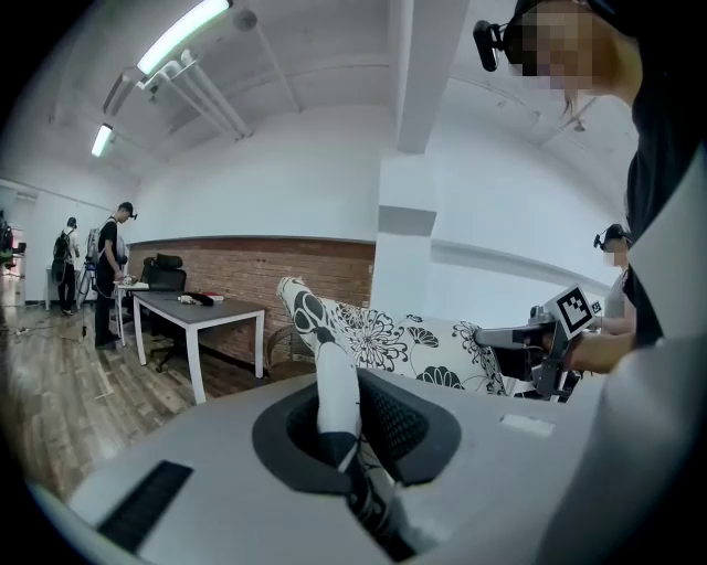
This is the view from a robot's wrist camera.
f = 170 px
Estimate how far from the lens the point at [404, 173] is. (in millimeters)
541 millimetres
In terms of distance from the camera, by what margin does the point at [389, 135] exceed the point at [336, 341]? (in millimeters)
569 millimetres
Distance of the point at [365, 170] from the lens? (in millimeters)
714 millimetres
